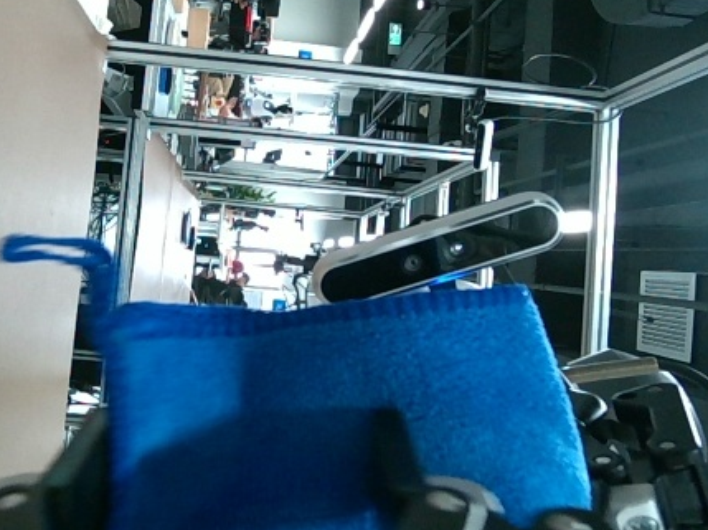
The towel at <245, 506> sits 1.1 in from the gripper's fingertips.
